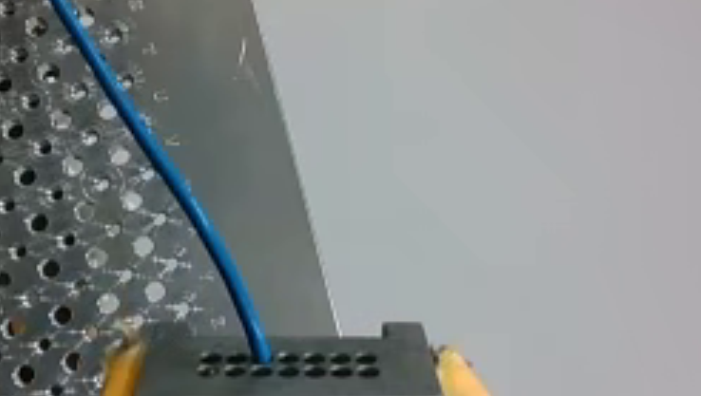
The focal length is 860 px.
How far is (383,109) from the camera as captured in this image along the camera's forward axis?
0.396 meters

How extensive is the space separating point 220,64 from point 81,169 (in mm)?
75

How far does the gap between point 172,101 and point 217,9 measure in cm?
4.5

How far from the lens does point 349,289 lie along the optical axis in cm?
38.2

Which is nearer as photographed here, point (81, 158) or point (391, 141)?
point (81, 158)

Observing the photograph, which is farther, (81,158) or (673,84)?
(673,84)

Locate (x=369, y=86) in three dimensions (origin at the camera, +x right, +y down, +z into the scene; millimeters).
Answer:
(8, -50, 395)

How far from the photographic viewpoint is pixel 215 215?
363 mm

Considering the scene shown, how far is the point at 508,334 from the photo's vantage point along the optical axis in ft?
1.310

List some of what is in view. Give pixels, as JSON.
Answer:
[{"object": "blue cable", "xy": [138, 126]}]

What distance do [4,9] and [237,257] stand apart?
0.143 meters

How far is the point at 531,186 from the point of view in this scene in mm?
407

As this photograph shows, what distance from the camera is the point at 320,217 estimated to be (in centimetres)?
38.2

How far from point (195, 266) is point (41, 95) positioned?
0.096 meters

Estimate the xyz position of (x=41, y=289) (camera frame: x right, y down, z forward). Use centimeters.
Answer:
(-12.7, 3.7, 34.2)

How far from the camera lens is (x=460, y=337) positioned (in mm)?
394

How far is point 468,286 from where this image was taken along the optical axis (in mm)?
397

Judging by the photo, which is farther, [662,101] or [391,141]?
[662,101]
